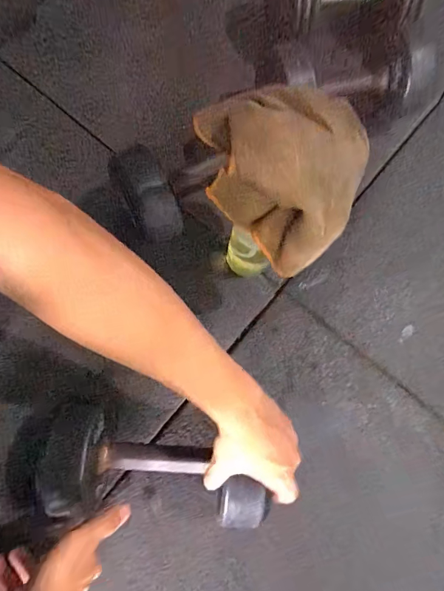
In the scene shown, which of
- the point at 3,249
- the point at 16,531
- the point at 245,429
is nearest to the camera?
the point at 3,249

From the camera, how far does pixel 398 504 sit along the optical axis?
0.500m

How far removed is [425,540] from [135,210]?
22.77 inches

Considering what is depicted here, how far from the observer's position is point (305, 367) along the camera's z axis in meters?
0.561

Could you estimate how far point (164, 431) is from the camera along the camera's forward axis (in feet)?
1.711

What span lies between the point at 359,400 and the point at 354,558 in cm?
20.1

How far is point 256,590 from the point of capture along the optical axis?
0.472 m

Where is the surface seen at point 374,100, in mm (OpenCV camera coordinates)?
(243, -312, 615)

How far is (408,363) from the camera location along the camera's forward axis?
57.6cm

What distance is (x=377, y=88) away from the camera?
60.9 cm

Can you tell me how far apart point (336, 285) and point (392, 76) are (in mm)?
341

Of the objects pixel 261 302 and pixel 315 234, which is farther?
pixel 261 302

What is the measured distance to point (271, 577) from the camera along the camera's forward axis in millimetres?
476

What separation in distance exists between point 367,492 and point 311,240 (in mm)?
363

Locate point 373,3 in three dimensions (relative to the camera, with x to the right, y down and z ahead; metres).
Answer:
(0.264, -0.508, 0.674)

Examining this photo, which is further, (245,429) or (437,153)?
(437,153)

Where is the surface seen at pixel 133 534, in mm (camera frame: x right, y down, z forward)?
(-116, 315, 487)

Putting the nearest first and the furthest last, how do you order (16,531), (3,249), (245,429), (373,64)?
(3,249) → (245,429) → (16,531) → (373,64)

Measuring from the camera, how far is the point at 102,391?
0.532 meters

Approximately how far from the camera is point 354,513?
19.67 inches

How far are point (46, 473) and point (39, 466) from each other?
0.044ft

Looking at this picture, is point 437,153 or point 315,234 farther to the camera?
point 437,153

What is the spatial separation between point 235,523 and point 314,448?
0.173 meters
